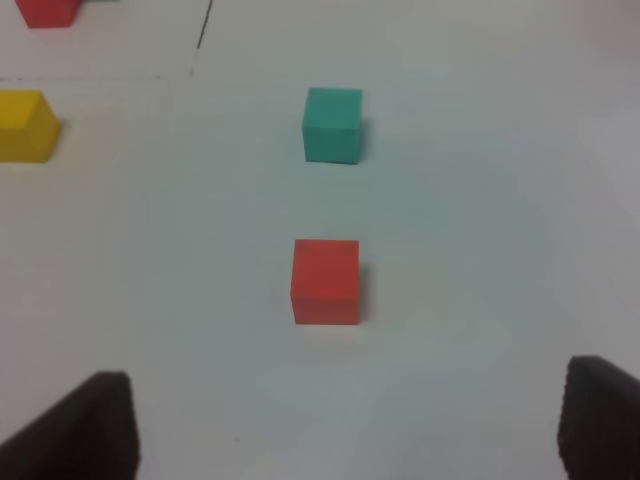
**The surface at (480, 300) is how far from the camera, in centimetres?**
39 centimetres

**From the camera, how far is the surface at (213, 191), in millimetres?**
454 millimetres

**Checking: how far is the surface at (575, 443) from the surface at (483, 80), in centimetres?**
44 centimetres

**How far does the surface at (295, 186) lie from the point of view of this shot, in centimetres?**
45 centimetres

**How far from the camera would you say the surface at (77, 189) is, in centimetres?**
46 centimetres

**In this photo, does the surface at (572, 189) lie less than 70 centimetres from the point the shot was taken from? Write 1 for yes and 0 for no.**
1

